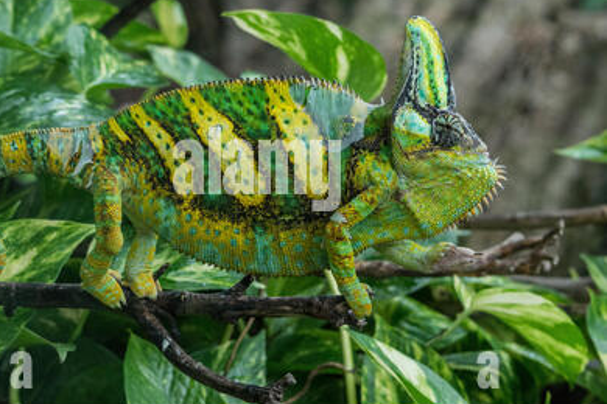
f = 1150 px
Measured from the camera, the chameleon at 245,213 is 62.8 cm away.
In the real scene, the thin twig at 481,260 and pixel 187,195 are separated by 17.6 cm, point to point.
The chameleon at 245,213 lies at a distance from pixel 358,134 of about 7.6 cm.
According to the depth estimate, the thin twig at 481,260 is 66.4 cm from the camera.
